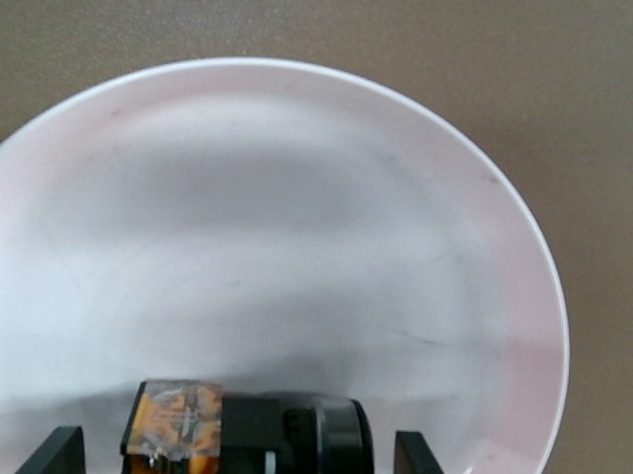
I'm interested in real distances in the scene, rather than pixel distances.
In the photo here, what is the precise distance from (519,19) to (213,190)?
3.81 inches

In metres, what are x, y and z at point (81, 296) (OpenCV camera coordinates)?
(-0.068, 0.017, 0.147)

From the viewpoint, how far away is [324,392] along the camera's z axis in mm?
167

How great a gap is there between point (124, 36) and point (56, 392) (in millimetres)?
105

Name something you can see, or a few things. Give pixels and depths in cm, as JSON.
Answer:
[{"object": "orange switch", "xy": [235, 465], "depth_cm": 13.1}]

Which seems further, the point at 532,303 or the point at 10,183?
the point at 532,303

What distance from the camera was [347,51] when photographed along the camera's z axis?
14.6cm

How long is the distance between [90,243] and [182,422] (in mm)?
56

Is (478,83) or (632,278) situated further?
(632,278)

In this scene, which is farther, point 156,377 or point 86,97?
point 156,377

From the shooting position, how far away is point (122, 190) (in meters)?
0.141

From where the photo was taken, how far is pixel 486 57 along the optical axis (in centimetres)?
15.2

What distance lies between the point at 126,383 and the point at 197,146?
75mm

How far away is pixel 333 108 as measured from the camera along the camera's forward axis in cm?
13.6

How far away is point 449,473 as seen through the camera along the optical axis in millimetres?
176

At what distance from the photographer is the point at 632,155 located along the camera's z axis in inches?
6.52

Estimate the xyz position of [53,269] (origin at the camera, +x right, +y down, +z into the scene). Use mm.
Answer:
(-74, 9, 143)

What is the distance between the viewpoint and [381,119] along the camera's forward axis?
137mm
